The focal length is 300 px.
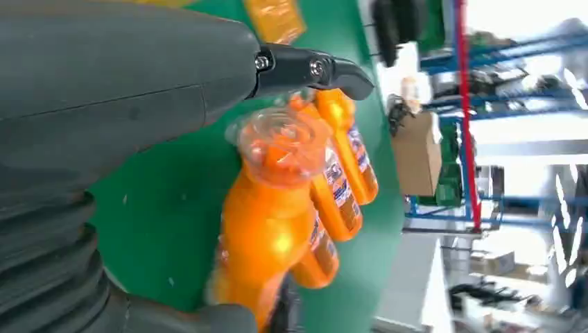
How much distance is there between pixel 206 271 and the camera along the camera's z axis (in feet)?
1.199

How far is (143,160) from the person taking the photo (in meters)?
0.300

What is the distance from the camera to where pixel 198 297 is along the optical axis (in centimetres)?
35.5

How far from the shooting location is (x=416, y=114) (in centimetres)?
102.8

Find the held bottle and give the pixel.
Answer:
[270, 222]

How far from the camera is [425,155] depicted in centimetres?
91.5

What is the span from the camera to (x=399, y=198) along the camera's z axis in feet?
3.315
